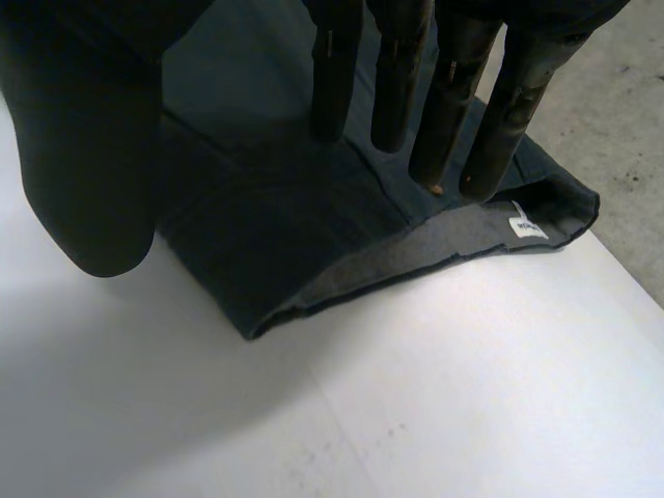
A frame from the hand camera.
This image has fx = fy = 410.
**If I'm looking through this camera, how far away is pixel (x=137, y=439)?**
100 millimeters

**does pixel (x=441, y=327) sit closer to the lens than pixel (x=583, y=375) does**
Yes

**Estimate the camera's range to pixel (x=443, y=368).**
170 millimeters

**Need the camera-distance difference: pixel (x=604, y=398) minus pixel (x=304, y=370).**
99 millimeters

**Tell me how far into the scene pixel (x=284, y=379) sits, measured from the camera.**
130 millimeters

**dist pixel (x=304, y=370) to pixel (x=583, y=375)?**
189 millimeters

